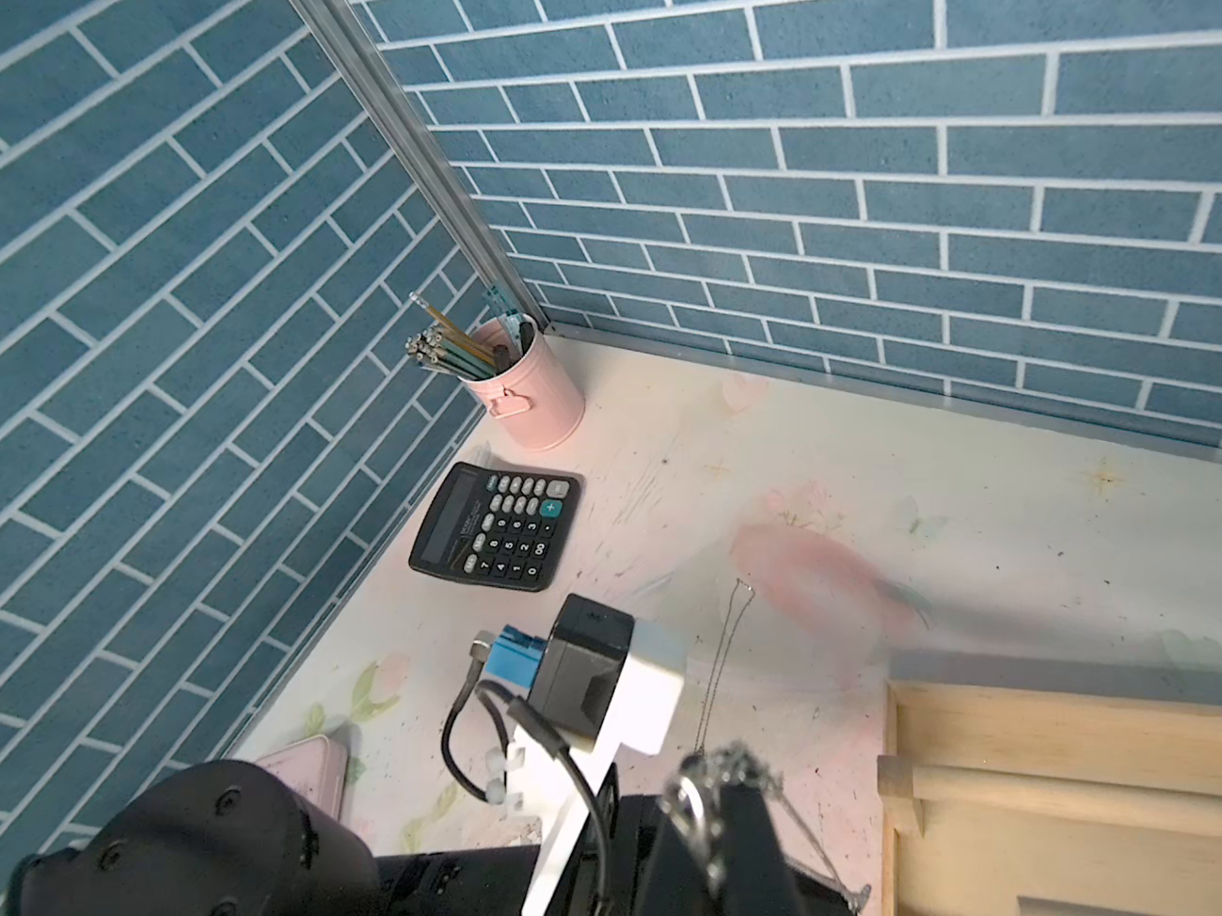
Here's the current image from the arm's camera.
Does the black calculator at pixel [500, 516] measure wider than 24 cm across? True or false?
False
